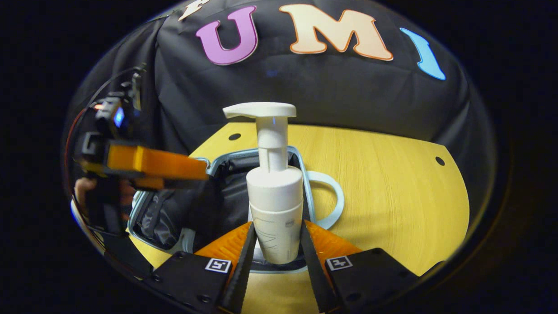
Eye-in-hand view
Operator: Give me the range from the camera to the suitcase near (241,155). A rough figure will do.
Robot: 39 cm
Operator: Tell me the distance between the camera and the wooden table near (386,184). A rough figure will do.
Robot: 31 cm
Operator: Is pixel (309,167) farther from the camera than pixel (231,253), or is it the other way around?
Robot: pixel (309,167)
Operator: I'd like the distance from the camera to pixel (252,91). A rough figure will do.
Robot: 54 cm
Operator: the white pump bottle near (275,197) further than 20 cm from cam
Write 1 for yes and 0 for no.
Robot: 0
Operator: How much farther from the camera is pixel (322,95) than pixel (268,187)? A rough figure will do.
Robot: 39 cm
